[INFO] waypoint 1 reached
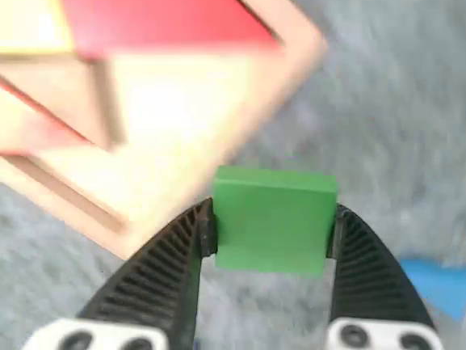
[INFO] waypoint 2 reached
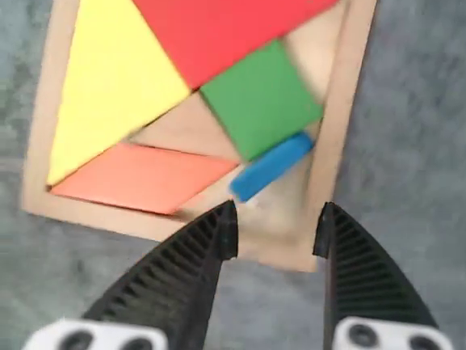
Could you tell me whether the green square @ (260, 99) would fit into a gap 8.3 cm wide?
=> yep
